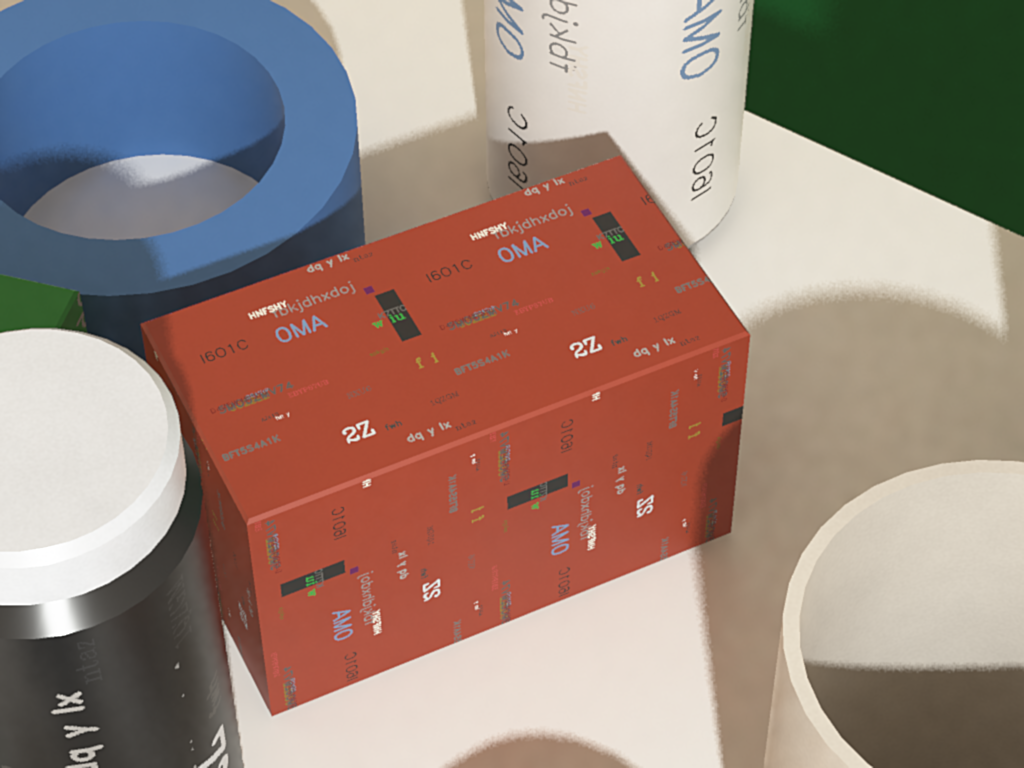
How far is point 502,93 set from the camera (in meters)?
0.669

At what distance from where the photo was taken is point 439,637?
24.29 inches

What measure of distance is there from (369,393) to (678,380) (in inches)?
2.65

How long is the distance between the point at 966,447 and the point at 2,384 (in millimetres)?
263

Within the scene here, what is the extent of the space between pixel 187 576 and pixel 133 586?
15 mm

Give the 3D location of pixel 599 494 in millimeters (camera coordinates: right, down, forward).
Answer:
(20, 25, 605)

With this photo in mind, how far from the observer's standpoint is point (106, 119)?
711 mm

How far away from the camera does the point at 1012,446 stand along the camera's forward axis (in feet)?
2.163

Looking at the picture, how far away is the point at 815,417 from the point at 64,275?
185mm

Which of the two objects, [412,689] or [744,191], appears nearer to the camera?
[412,689]

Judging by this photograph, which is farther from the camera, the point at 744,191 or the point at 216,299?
the point at 744,191

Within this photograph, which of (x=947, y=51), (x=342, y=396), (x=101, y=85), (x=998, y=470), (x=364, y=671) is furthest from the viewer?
(x=947, y=51)

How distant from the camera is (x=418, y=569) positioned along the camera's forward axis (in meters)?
0.594

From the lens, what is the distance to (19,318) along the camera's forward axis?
60.7cm

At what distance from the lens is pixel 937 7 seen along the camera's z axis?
3.792ft

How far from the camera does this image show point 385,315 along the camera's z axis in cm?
59.0

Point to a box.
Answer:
(455, 426)

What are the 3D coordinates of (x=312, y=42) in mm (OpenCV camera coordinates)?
(-50, -86, 682)
